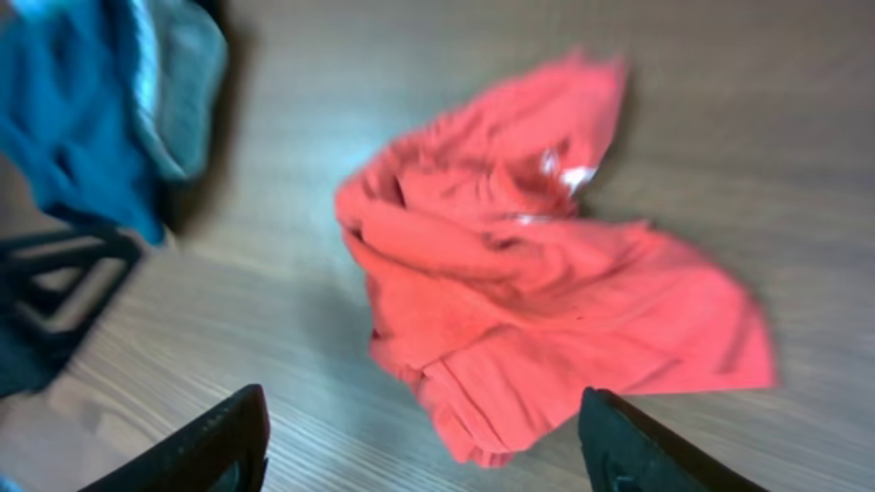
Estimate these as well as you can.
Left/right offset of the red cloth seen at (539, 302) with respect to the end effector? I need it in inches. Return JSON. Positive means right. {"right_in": 2.8}
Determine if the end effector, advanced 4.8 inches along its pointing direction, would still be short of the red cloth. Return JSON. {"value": true}
